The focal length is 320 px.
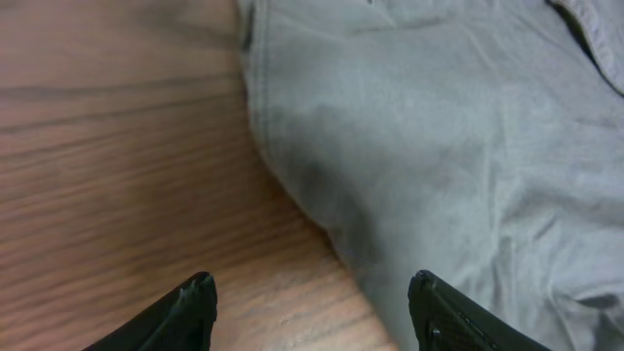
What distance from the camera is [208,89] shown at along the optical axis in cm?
16.8

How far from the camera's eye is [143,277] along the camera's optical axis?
0.467ft

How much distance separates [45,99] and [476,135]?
9.00 inches

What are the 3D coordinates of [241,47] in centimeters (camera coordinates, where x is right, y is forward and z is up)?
(-4.1, 17.7, 7.2)

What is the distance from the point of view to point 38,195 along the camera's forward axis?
14.2 cm

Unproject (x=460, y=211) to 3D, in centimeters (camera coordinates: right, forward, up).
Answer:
(8.0, 17.3, -1.9)

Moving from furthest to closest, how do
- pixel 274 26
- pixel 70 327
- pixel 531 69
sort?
pixel 531 69 > pixel 274 26 > pixel 70 327

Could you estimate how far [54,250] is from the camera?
5.45 inches

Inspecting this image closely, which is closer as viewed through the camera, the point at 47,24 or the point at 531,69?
the point at 47,24

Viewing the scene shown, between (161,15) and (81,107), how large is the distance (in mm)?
65

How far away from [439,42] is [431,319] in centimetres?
17.8

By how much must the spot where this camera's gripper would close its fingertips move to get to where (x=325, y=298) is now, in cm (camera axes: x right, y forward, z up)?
(0.6, 5.8, -2.6)

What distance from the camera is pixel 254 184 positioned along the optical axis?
0.527ft

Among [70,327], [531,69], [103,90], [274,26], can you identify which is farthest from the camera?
[531,69]

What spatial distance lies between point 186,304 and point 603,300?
0.725 feet

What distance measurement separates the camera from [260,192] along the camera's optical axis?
0.160m

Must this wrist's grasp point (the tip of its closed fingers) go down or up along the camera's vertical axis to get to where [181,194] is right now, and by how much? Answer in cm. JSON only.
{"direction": "up", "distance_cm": 2.5}

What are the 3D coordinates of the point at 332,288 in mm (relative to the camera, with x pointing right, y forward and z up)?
(9, 155, -55)

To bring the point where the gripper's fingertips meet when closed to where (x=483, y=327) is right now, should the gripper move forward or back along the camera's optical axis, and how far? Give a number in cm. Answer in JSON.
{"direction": "back", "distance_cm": 3.5}

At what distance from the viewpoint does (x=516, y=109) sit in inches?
7.75

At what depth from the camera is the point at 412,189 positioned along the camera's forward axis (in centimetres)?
17.0

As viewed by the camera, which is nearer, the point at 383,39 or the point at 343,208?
the point at 343,208

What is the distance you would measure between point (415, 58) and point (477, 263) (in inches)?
4.88

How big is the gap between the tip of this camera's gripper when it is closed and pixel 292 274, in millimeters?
61

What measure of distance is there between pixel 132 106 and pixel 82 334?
10.6 cm

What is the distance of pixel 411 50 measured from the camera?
19.6cm

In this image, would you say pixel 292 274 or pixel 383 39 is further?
pixel 383 39
